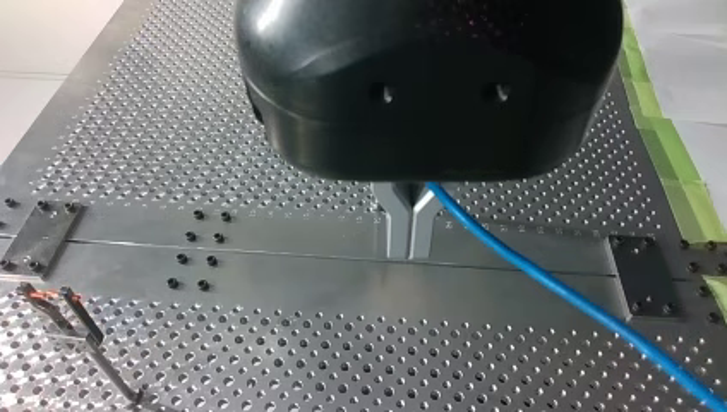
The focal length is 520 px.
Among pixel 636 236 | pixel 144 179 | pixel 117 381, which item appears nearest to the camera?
pixel 117 381

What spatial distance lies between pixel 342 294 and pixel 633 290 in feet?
0.947

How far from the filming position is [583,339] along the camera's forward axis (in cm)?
48.8

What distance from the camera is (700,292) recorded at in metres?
0.520

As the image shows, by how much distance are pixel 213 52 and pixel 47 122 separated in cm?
24.7

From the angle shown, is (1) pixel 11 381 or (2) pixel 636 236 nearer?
(1) pixel 11 381

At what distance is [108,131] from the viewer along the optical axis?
2.180 feet

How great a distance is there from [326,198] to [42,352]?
31.3 centimetres

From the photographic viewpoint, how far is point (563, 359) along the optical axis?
0.475m

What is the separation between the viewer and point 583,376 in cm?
46.6

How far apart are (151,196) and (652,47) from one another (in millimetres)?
766

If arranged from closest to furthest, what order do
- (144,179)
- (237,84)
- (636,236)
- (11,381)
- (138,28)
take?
1. (11,381)
2. (636,236)
3. (144,179)
4. (237,84)
5. (138,28)

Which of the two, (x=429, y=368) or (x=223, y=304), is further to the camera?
(x=223, y=304)

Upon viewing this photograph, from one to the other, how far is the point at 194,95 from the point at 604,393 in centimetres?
60.9

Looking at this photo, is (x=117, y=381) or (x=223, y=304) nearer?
(x=117, y=381)

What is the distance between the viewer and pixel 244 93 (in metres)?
0.722

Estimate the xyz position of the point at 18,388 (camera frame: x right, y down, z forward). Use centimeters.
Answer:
(-30.3, 14.3, 44.8)

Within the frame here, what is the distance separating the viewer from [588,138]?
67.4 cm

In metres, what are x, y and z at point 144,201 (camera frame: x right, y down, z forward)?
(-0.253, -0.023, 0.589)

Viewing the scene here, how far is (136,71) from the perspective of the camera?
0.750m

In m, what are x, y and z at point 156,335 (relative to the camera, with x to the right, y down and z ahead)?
(-0.196, 0.105, 0.483)

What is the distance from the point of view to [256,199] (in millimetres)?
594
